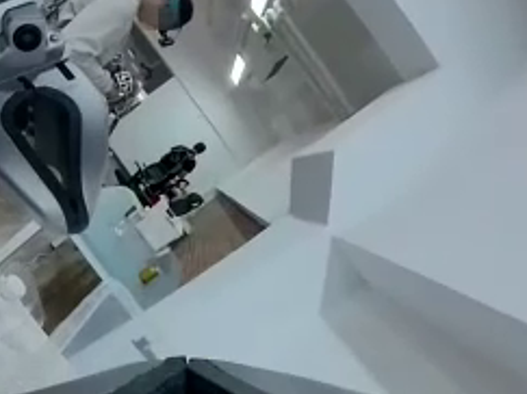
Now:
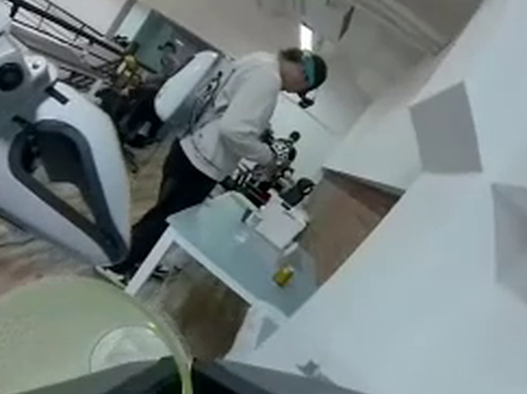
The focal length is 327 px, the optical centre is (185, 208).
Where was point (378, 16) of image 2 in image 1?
[305, 72]
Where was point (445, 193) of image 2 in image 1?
[296, 235]
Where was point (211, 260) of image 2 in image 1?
[87, 245]
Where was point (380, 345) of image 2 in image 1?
[212, 346]
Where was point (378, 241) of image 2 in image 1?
[235, 261]
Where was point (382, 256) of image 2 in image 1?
[232, 273]
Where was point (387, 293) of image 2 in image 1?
[226, 303]
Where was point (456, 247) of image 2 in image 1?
[291, 279]
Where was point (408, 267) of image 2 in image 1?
[248, 285]
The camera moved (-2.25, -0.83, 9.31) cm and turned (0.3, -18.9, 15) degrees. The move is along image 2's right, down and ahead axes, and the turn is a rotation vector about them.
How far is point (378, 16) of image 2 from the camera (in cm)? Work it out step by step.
Same point in image 1: (305, 72)
Lens distortion: too large to triangulate
Depth ≈ 228.0 cm
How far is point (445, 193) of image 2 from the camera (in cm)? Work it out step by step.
Same point in image 1: (296, 235)
Lens distortion: too large to triangulate
Depth ≈ 68.5 cm
